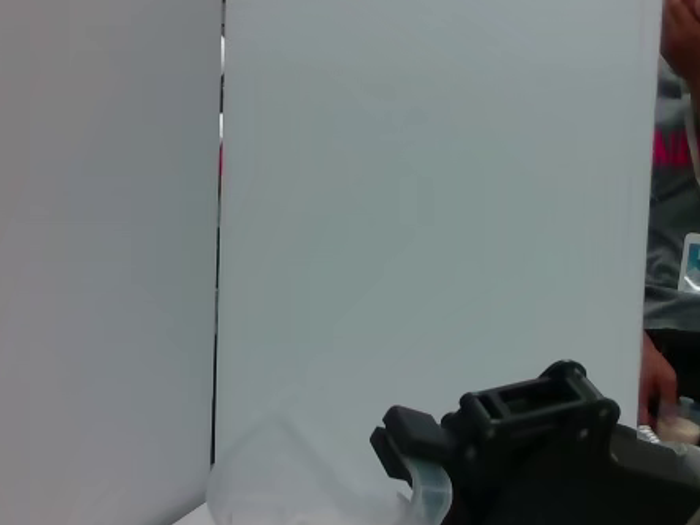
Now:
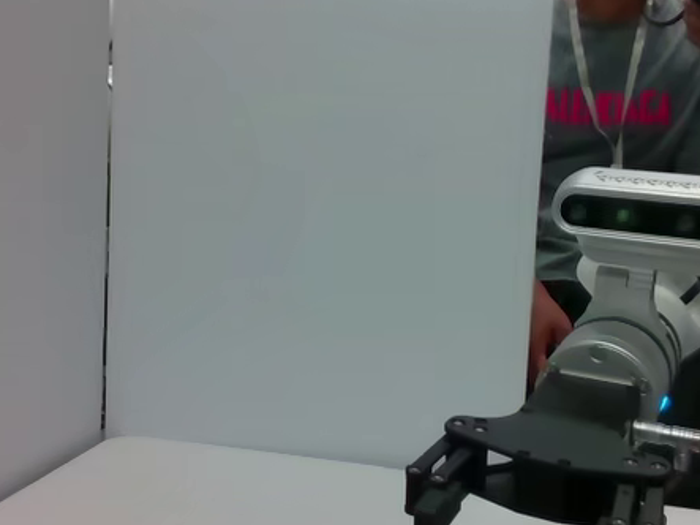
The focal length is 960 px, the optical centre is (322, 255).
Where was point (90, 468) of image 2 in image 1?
out of view
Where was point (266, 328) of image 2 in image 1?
[371, 387]
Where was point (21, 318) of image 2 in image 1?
[139, 380]
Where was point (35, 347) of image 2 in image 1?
[152, 406]
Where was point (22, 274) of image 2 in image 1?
[141, 337]
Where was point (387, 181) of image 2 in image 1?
[491, 242]
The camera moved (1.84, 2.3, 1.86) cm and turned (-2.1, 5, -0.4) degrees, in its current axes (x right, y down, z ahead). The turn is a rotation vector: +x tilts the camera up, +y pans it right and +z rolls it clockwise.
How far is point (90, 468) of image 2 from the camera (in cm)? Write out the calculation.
Same point in image 1: out of view, so can't triangulate
Estimated depth ≈ 82.9 cm
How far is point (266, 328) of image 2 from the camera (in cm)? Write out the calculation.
Same point in image 1: (371, 387)
Lens distortion: small
Without the rotation = (371, 387) rotated by (2.1, -5, 0.4) degrees = (286, 351)
Parallax in y = 351 - 328 = 23 px
Pixels from centre = 351 - 255 = 96 px
Depth = (focal length × move down - pixels from centre × move ahead) / parallax = (960 × 2.3 - 96 × 1.86) / 23 = (2208 - 178.56) / 23 = 2029.44 / 23 = 88.2 cm
